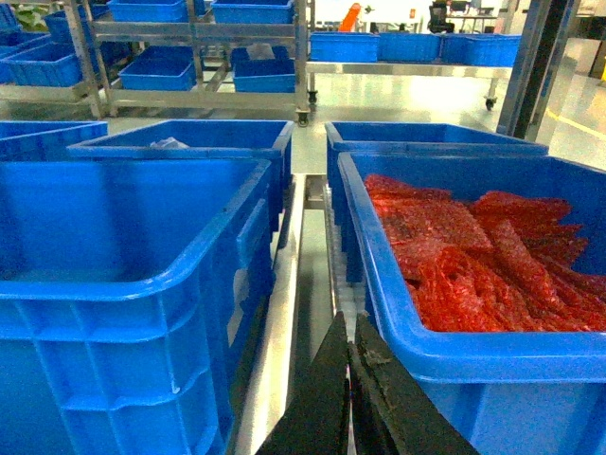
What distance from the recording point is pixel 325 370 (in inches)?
2.99

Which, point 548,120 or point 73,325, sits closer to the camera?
point 73,325

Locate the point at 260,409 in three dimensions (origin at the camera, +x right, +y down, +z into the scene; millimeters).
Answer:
(-40, 145, 311)

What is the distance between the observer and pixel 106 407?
0.675 ft

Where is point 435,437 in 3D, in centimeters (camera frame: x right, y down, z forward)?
(2.1, 3.4, 6.2)

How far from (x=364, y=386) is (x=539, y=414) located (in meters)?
0.148

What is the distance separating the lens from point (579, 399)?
0.571ft

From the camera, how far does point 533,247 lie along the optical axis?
0.509 m

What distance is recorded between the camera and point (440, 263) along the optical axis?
1.333ft

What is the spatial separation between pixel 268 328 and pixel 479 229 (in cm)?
29.2

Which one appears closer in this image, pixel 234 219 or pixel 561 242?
pixel 234 219

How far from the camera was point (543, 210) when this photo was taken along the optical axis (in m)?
0.535

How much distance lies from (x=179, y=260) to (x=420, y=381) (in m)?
0.139

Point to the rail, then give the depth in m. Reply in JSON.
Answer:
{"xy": [283, 312], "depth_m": 0.454}

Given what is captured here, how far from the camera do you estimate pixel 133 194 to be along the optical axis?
498 mm

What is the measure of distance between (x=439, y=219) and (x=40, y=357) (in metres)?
0.450

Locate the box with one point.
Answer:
(122, 285)

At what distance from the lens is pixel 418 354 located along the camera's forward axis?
0.155 meters

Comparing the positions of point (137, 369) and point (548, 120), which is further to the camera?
point (548, 120)
